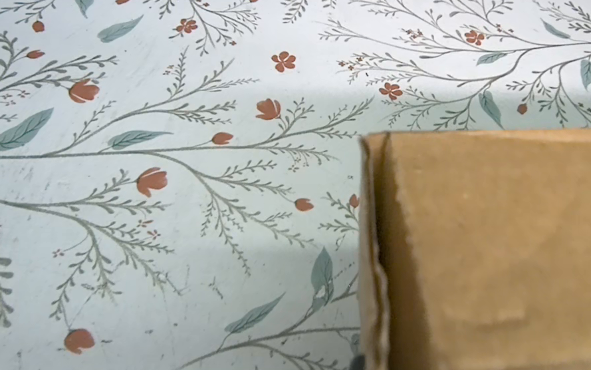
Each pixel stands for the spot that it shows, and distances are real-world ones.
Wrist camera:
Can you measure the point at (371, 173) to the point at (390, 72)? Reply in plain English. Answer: The real-world distance between the point at (371, 173) and the point at (390, 72) is approximately 22.6 cm.
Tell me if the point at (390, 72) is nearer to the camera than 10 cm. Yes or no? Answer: No.
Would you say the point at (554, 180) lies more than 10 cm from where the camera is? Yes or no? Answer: No.
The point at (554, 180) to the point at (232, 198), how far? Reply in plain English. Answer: A straight line from the point at (554, 180) to the point at (232, 198) would be 19.0 cm long.
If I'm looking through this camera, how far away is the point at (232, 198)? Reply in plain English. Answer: Measured from the camera, the point at (232, 198) is 25.2 cm away.
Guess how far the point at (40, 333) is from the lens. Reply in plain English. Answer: The camera depth at the point at (40, 333) is 22.3 cm.
